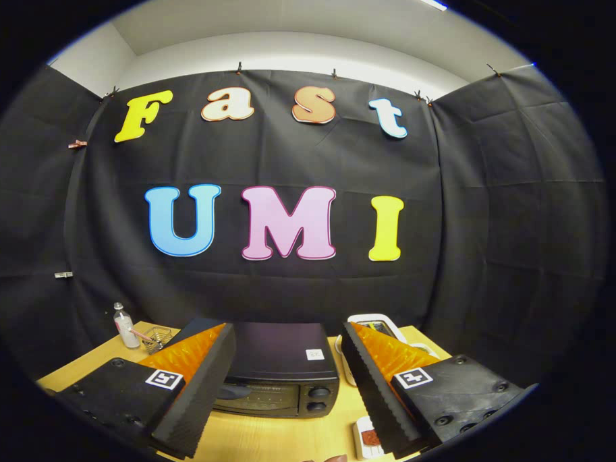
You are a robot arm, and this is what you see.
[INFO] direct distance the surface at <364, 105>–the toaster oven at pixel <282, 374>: 118.3 cm
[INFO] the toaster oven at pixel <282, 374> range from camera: 27.6 cm
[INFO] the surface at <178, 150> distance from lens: 73.8 cm
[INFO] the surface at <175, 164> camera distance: 73.8 cm
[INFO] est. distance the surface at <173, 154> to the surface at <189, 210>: 29.2 cm
